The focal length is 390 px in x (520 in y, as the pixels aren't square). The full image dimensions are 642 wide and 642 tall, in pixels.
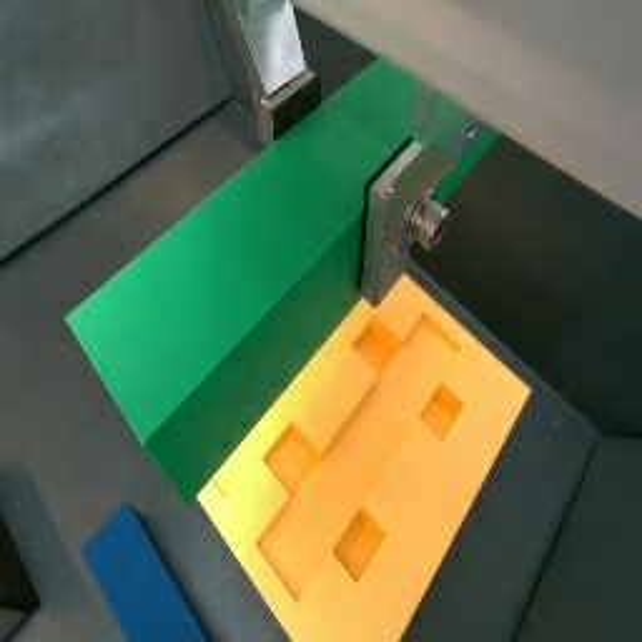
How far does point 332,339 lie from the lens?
1.135 feet

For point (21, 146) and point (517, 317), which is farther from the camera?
point (21, 146)

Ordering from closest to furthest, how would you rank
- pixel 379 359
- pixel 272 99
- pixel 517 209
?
pixel 272 99 → pixel 517 209 → pixel 379 359

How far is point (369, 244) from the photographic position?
0.117 meters

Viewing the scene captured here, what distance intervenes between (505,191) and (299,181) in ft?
0.828

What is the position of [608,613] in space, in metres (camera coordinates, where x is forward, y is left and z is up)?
(0.267, -0.202, -0.151)

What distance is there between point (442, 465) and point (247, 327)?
0.243 m

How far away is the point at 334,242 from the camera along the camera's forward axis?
10.6 centimetres

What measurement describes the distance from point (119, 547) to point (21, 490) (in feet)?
0.392

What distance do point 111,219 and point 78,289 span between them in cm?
7.9

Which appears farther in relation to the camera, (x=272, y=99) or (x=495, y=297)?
(x=495, y=297)

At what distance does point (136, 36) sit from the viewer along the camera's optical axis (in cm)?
47.0

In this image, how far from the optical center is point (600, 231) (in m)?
0.269

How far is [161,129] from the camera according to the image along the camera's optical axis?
507 mm

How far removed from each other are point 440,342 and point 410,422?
67 mm

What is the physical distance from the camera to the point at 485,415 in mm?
311

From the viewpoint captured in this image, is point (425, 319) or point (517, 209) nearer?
point (517, 209)

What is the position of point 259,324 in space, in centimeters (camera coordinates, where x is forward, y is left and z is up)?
(9.5, 1.3, -0.1)

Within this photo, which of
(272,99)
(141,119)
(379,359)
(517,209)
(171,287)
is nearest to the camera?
(171,287)

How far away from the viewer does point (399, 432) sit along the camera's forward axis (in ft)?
1.032

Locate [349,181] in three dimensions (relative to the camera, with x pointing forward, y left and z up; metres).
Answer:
(0.117, -0.011, 0.031)

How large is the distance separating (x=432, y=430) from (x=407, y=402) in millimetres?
30

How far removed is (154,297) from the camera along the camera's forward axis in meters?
0.097
